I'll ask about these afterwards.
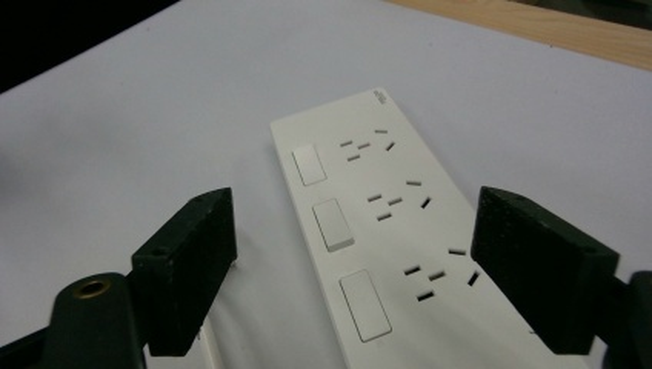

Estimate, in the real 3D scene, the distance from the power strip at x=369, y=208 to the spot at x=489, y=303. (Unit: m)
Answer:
Close to 0.070 metres.
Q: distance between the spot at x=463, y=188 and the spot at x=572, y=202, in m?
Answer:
Around 0.059 metres.
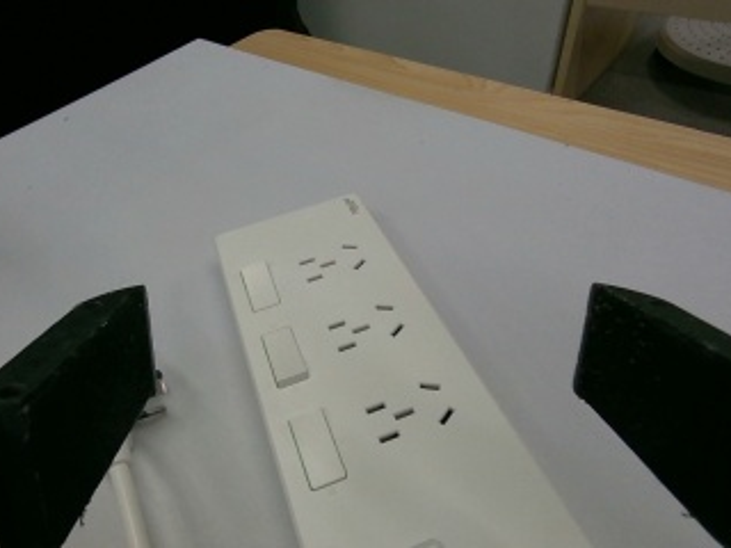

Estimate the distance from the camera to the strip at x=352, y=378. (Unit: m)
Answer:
The depth is 0.202 metres.
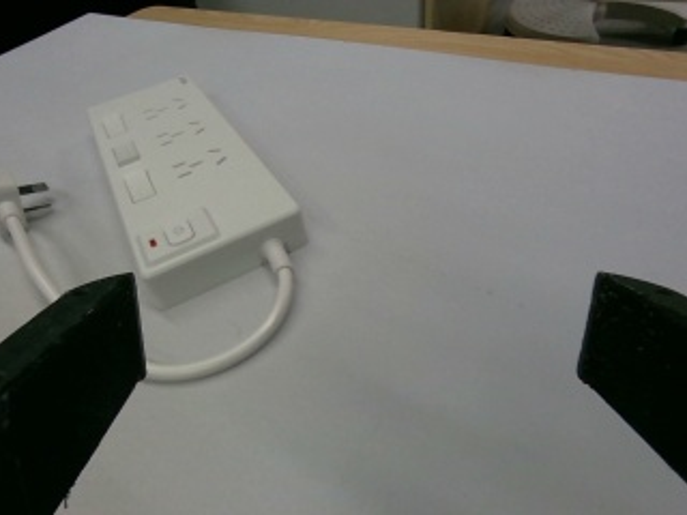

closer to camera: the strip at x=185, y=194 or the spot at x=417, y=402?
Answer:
Closer: the spot at x=417, y=402
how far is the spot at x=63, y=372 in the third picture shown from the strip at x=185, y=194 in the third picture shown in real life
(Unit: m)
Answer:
I get 0.204 metres.
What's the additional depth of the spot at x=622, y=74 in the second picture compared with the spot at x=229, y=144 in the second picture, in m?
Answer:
The spot at x=622, y=74 in the second picture sits 1.270 metres further back.
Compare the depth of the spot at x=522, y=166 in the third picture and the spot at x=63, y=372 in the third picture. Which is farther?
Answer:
The spot at x=522, y=166 in the third picture is farther.
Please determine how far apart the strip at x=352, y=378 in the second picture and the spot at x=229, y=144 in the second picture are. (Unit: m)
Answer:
roughly 0.248 metres
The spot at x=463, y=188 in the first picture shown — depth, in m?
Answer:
Looks like 0.205 metres.
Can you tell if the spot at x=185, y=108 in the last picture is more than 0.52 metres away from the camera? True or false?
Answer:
False
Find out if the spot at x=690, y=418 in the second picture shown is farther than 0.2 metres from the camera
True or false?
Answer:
False
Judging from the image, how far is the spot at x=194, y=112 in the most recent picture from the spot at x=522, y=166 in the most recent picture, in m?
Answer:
About 0.221 metres, straight-line.
